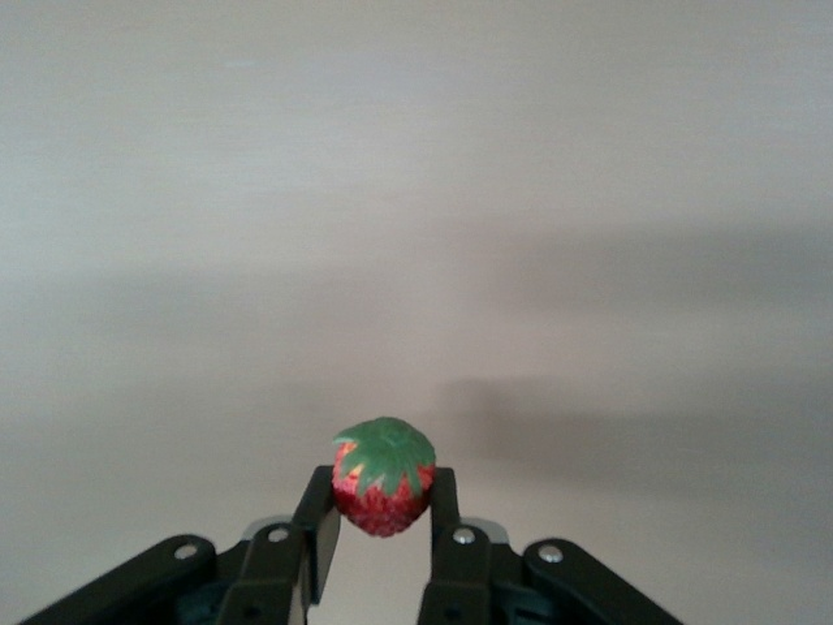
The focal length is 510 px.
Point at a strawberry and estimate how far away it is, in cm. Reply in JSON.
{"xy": [385, 461], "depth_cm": 13.7}
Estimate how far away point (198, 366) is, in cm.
23.5
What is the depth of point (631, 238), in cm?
18.5
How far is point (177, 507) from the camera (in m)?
0.257
